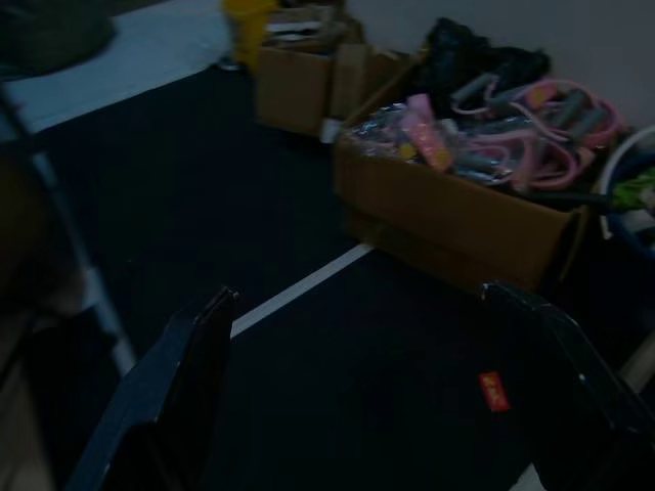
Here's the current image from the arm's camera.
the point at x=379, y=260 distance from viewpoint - 1.04 m
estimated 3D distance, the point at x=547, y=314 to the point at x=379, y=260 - 0.95 m
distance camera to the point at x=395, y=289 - 0.97 m
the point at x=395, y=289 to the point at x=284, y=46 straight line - 0.78 m
